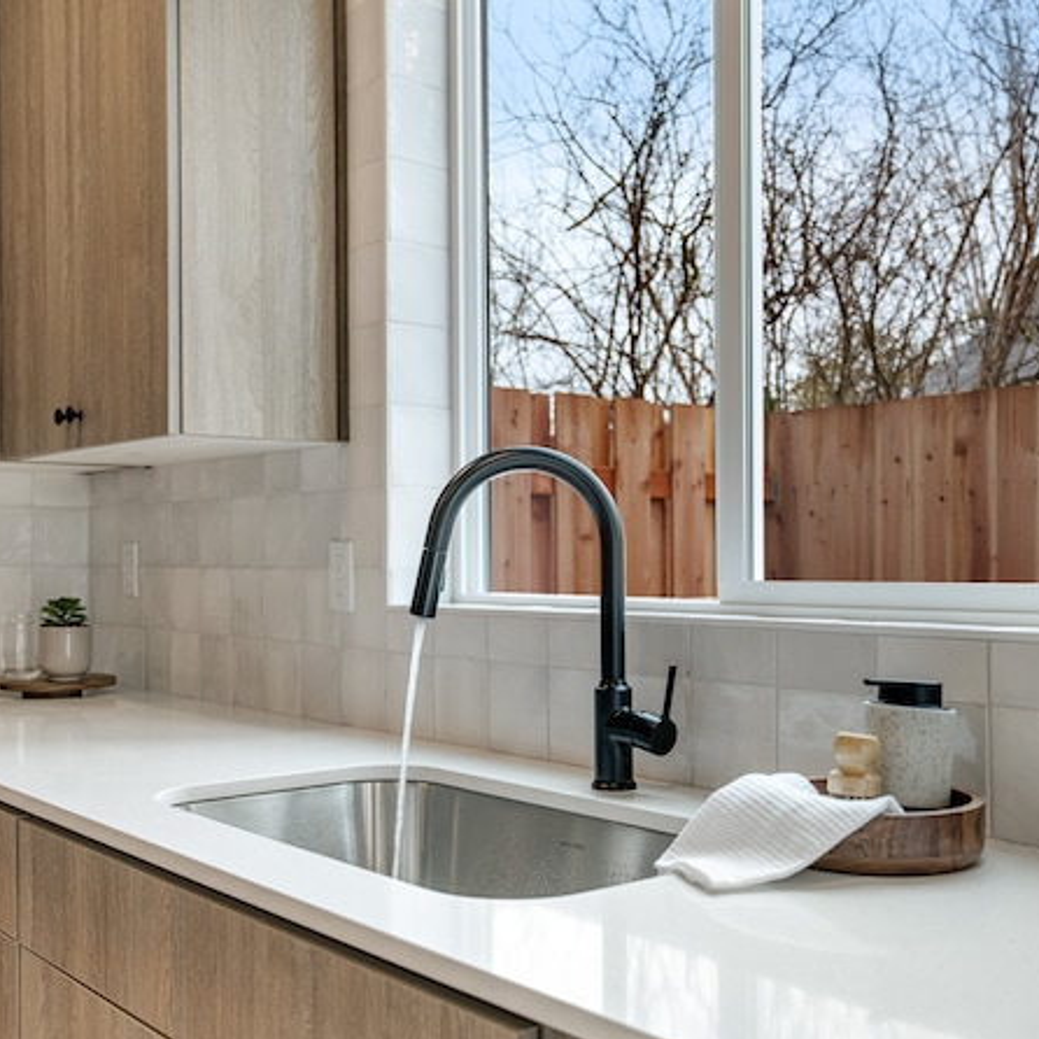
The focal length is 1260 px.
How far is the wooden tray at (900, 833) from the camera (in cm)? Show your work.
Edge pixels: (811, 867), (986, 805)
Actual span ≈ 16.7 cm
Span in pixels = sqrt((986 - 811)^2 + (867 - 805)^2) = 186 px
Depth = focal length * actual span / span in pixels = 1260 * 16.7 / 186 = 113.1 cm
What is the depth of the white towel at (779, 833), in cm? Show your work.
Edge pixels: (656, 867), (902, 809)
Actual span ≈ 22.9 cm
Span in pixels = sqrt((902 - 656)^2 + (867 - 809)^2) = 253 px
Depth = focal length * actual span / span in pixels = 1260 * 22.9 / 253 = 114.0 cm
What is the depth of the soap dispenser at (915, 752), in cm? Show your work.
Edge pixels: (910, 680), (910, 810)
Actual span ≈ 12.5 cm
Span in pixels = 810 - 680 = 130 px
Depth = focal length * actual span / span in pixels = 1260 * 12.5 / 130 = 121.2 cm
